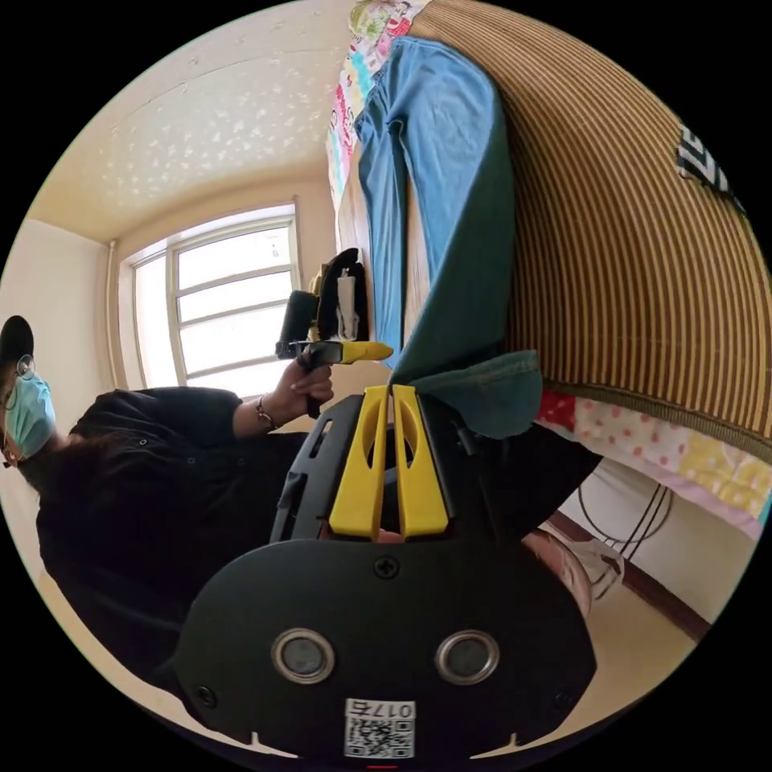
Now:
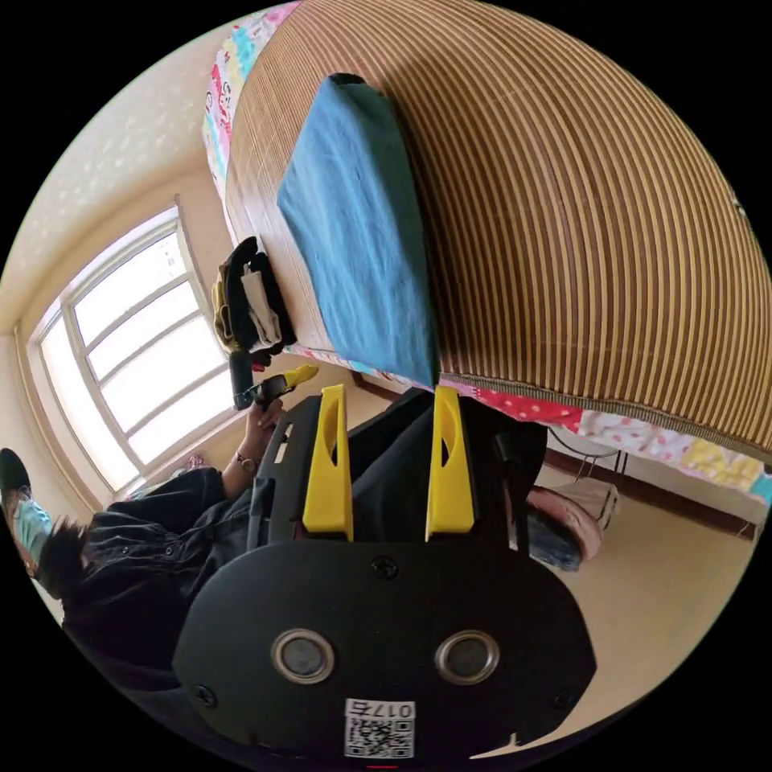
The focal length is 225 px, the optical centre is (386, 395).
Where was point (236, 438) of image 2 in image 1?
hidden
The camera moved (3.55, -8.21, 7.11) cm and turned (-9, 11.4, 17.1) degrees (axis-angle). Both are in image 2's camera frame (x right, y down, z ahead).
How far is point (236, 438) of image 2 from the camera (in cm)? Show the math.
In image 1: hidden, so can't triangulate
Estimated depth ≈ 155.8 cm
